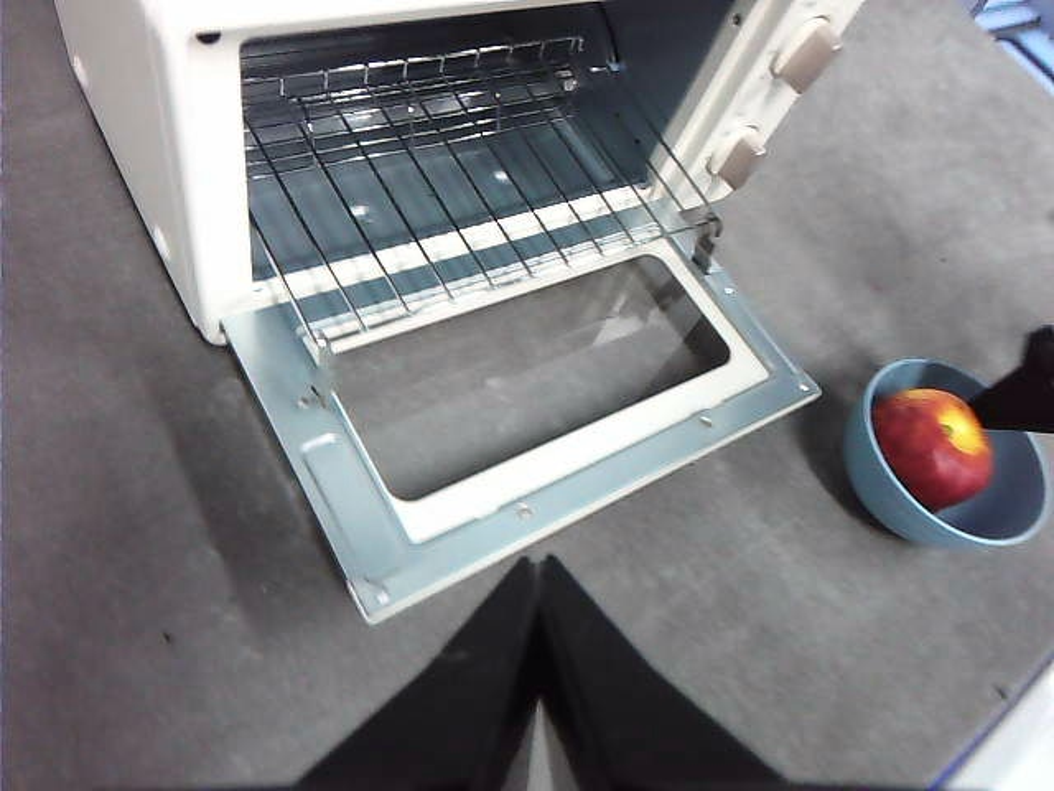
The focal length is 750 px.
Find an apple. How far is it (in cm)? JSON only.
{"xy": [931, 437], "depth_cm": 42.2}
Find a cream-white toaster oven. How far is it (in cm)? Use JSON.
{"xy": [433, 210], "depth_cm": 47.2}
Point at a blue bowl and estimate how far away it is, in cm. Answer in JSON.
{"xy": [1005, 514], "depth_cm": 44.3}
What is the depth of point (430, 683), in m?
0.083
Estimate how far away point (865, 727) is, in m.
0.394
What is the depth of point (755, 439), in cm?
47.4
